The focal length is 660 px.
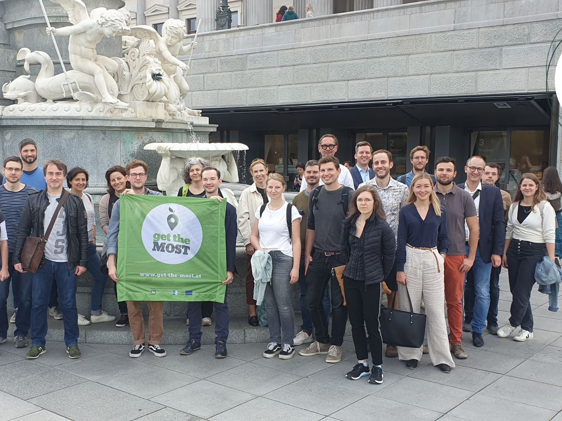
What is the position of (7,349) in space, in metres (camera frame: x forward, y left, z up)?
(6.24, 2.63, -1.33)

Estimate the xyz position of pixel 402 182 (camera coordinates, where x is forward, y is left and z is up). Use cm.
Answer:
(780, -142, 33)

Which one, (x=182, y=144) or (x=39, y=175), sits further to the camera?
(x=182, y=144)

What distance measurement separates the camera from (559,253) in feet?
30.3

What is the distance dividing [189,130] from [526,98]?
849 cm

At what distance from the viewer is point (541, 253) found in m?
6.92

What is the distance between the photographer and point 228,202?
20.6ft

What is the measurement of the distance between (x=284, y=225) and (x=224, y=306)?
3.13 ft

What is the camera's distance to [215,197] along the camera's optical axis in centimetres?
619

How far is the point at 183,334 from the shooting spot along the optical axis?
6.49 m

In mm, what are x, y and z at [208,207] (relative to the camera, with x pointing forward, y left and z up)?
(6205, 685, 30)

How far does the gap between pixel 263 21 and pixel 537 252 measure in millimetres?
18188

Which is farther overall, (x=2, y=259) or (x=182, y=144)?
(x=182, y=144)

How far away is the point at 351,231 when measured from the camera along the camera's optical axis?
5.66 metres

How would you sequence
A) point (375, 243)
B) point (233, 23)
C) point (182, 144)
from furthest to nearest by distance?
point (233, 23) → point (182, 144) → point (375, 243)

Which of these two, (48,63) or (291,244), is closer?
(291,244)

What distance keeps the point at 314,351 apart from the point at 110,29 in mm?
5546

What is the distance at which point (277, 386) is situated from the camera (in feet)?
17.8

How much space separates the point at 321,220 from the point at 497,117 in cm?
1218

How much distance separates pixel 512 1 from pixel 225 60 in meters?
8.54

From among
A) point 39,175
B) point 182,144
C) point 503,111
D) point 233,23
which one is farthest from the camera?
point 233,23

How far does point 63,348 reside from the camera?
6271mm

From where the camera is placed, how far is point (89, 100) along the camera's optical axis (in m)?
9.60
